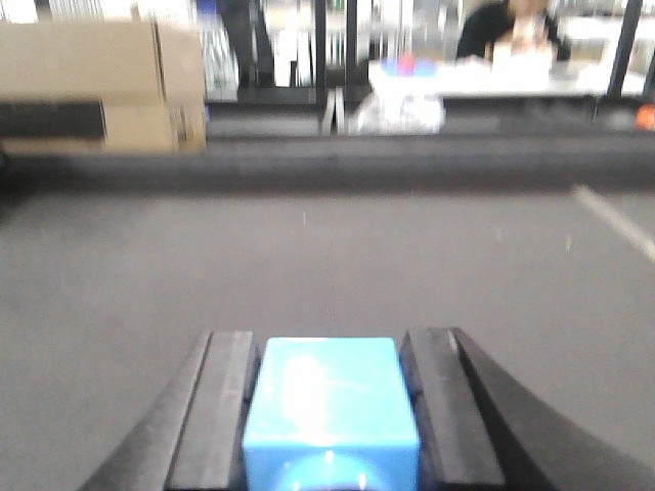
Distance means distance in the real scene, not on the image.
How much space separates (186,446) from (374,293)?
54.8 centimetres

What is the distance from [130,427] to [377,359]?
40.7 cm

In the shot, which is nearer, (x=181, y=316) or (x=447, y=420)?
(x=447, y=420)

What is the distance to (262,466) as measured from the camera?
7.9cm

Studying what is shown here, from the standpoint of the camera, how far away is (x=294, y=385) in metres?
0.093

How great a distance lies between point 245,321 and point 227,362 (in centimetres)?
48.4

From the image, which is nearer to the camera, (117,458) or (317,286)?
(117,458)

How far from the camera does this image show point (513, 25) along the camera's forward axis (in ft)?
6.771

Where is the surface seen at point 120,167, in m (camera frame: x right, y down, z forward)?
(-0.356, -0.106, 0.878)

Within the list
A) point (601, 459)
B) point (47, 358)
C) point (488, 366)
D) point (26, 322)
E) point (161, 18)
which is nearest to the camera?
point (601, 459)

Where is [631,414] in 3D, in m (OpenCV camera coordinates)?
(0.265, 0.162, 0.442)

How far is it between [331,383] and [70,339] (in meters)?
0.534

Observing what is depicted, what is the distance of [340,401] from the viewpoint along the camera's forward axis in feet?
0.295

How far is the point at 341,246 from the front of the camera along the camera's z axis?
72.7 cm

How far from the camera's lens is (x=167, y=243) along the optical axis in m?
0.735

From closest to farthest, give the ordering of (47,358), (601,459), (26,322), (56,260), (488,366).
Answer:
1. (601,459)
2. (488,366)
3. (47,358)
4. (26,322)
5. (56,260)

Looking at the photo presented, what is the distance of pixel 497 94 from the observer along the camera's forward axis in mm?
1686

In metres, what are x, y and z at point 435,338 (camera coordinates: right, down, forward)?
(0.022, 0.023, 0.105)

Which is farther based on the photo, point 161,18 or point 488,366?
point 161,18

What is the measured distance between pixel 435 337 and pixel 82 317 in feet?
1.851

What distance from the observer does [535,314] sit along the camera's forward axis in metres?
0.575

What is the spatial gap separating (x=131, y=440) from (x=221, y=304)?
0.529 m

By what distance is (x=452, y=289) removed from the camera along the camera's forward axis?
623 millimetres
